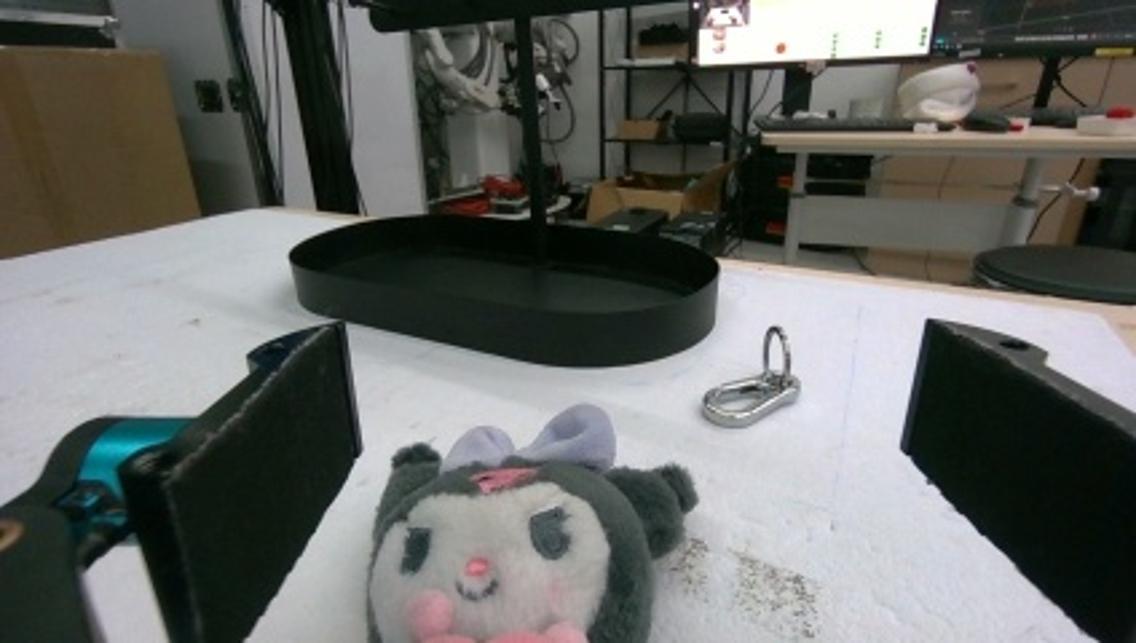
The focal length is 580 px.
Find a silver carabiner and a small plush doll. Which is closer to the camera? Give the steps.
Silver carabiner: at (767, 392), depth: about 25.7 cm
Small plush doll: at (523, 534), depth: about 11.5 cm
Comparison: 11.5 < 25.7
Answer: small plush doll
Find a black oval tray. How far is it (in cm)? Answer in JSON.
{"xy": [435, 277], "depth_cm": 43.0}
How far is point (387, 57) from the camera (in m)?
2.57
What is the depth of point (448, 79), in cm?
287.3
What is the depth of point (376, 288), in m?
0.33
